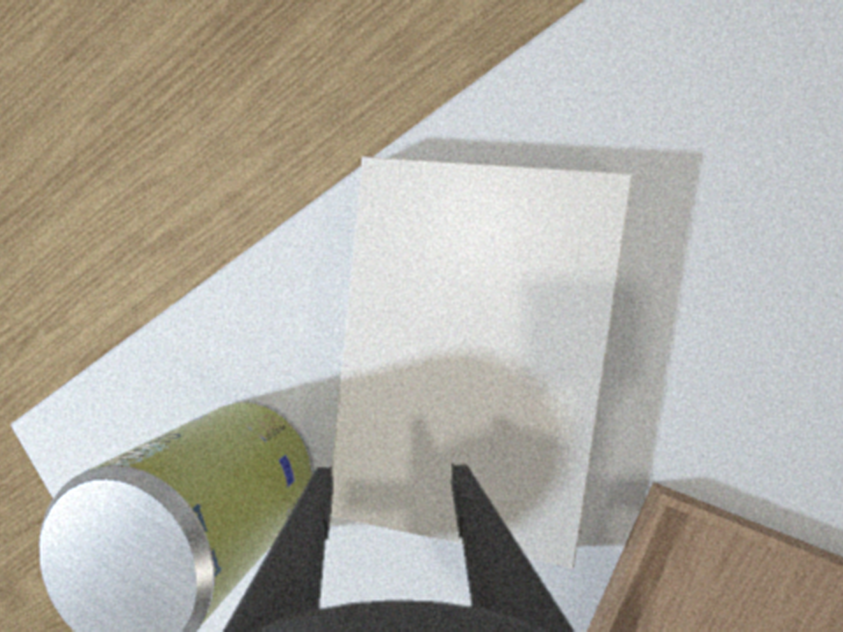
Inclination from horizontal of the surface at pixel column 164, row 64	0°
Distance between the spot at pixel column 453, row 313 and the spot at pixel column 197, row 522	14 centimeters
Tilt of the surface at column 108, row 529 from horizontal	0°
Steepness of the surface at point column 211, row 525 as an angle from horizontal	89°
